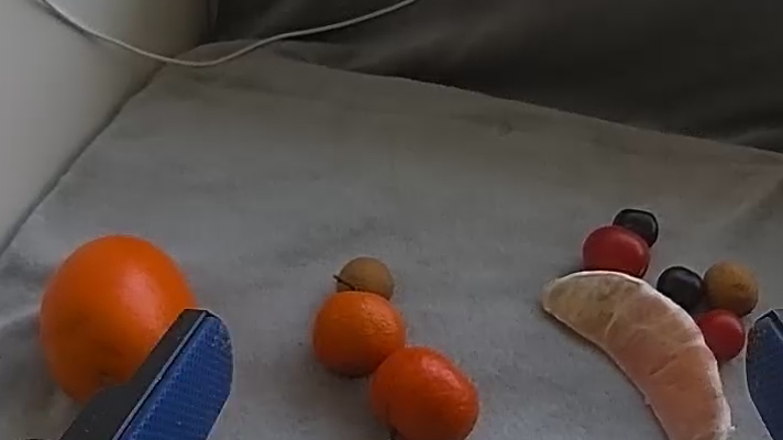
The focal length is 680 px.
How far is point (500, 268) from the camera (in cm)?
32.4
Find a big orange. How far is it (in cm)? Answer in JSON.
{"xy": [114, 297], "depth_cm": 20.1}
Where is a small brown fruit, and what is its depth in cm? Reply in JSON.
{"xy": [365, 272], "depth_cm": 27.9}
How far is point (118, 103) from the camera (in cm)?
37.0
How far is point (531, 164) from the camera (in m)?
0.396
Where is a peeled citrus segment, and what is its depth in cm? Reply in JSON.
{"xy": [615, 311], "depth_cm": 29.4}
